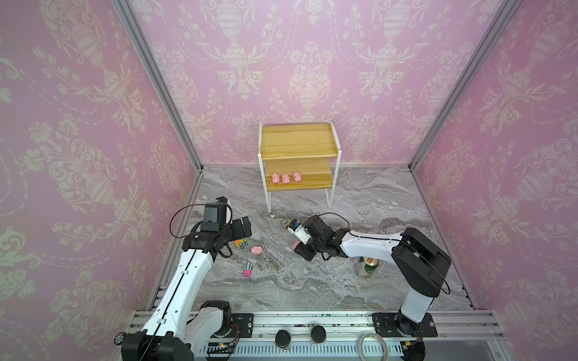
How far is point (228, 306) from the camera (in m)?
0.70
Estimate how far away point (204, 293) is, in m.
0.83
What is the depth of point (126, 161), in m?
0.75
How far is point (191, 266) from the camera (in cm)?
49.4
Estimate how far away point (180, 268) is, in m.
0.49
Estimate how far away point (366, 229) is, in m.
0.99
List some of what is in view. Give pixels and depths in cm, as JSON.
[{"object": "purple drink bottle", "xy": [122, 340], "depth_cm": 38.3}, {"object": "wooden two-tier shelf white frame", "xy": [291, 157], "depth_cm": 80.3}, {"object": "aluminium base rail", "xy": [284, 324], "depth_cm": 76.9}, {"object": "pink blue toy truck", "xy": [248, 266], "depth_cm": 85.3}]
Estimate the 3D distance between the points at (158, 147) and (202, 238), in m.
0.58
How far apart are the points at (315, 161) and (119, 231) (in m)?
0.77
